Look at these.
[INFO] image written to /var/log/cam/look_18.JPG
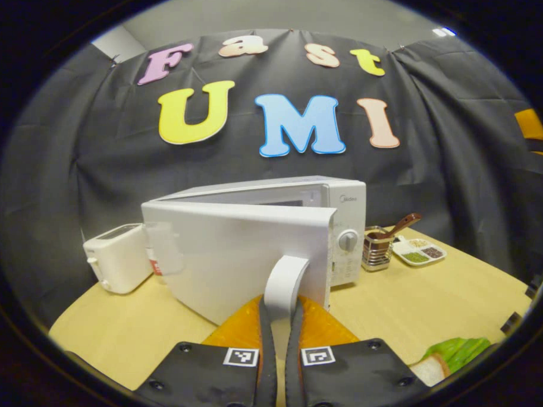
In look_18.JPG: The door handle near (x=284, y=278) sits 119 millimetres from the camera.
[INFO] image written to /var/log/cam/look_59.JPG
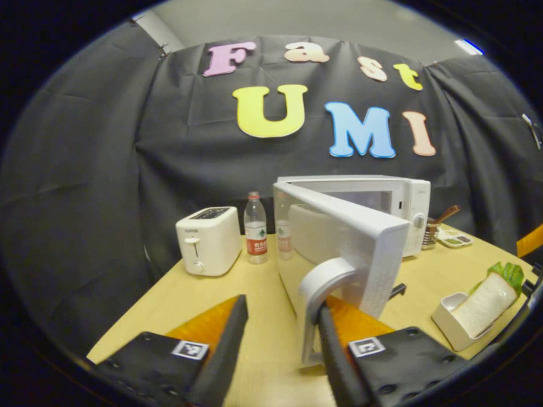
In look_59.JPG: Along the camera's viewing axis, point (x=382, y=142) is 815 millimetres out.
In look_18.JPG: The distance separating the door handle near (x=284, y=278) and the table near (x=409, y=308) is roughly 372 millimetres.
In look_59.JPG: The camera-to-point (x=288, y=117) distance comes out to 795 millimetres.
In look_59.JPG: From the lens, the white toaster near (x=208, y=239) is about 469 millimetres away.
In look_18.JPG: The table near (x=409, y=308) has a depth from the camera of 262 millimetres.
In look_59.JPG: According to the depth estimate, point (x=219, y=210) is 627 millimetres from the camera.
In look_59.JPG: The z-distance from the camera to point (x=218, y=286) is 444 millimetres.
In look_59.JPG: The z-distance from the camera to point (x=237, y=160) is 808 millimetres.
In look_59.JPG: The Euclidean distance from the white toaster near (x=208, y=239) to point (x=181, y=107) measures 776 millimetres.
